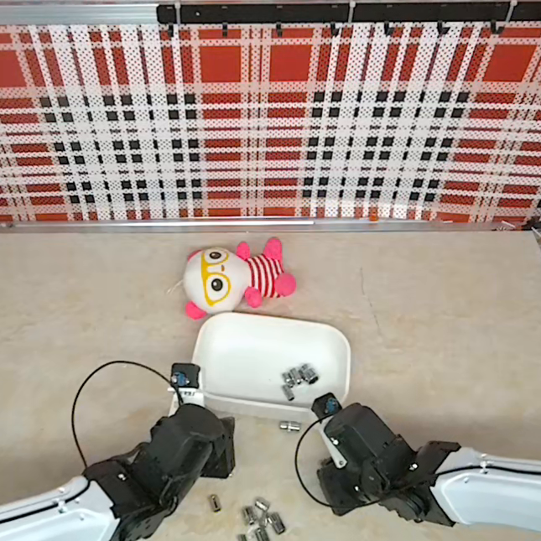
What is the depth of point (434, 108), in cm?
109.4
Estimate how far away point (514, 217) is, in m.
1.26
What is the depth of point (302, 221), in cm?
130.4
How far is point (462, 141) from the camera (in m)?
1.14
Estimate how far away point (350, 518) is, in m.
0.87
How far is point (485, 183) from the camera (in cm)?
122.1
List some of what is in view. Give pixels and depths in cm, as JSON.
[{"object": "black hook rail", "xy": [221, 15], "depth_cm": 89.8}, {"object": "pink striped plush doll", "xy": [216, 279], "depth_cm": 105.4}]
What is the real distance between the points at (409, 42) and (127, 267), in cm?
63.0
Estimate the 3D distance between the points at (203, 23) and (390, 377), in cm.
64.1
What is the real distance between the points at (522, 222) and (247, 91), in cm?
64.7
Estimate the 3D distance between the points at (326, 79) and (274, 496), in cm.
67.8
